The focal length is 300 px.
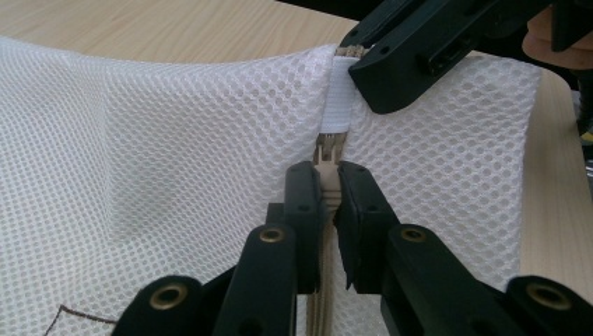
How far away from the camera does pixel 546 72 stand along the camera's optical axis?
0.280 m

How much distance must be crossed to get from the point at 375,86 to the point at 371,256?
7.4 cm

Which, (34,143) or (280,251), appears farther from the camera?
(34,143)

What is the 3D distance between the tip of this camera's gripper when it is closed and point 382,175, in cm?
2.6

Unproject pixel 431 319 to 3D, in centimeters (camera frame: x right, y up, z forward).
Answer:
(2.3, -2.5, 5.1)

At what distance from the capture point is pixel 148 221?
0.174 m

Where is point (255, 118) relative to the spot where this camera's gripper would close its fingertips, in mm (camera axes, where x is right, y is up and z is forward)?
(-28, 29, 18)

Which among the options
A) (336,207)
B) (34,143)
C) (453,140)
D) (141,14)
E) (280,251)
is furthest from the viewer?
(141,14)

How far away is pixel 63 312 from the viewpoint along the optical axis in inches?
5.86

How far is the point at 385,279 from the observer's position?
0.075 metres

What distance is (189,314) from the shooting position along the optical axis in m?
0.052

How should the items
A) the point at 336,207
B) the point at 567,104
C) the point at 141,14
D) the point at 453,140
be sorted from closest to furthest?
the point at 336,207 → the point at 453,140 → the point at 567,104 → the point at 141,14

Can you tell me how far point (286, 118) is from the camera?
11.8cm

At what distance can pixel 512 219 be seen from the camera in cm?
10.1

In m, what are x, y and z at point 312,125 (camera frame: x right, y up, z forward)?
(0.006, 0.016, 0.115)

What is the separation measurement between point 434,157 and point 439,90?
2.8 centimetres

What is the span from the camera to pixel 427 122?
0.128 m

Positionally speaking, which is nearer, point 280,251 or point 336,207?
point 280,251

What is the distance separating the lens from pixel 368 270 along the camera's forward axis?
0.077 metres

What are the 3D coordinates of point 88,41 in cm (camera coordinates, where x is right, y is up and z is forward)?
(-19.5, 11.9, 28.2)

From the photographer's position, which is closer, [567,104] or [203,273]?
[203,273]

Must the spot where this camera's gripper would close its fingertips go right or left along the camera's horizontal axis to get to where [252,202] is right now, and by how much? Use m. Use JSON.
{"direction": "left", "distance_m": 0.030}

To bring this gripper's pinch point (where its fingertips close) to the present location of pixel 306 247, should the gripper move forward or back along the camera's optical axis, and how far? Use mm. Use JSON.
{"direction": "back", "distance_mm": 37}

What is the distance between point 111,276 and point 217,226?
0.205ft

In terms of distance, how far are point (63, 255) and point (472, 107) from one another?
217 millimetres

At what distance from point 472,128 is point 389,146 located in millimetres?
35
